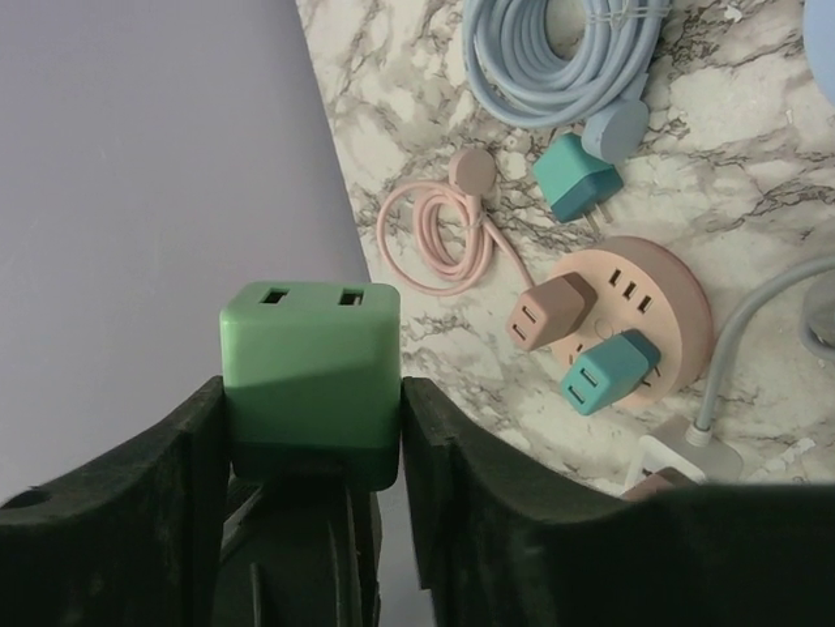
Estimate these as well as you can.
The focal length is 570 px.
If you use the green two-prong plug near x=309, y=333 as a reference, is the teal plug near x=609, y=369 on the left or the right in the photo?
A: right
B: left
A
With the green two-prong plug near x=309, y=333 as the destination, does the teal plug near x=609, y=369 travel closer to the camera or farther from the camera?
A: closer
B: farther
A
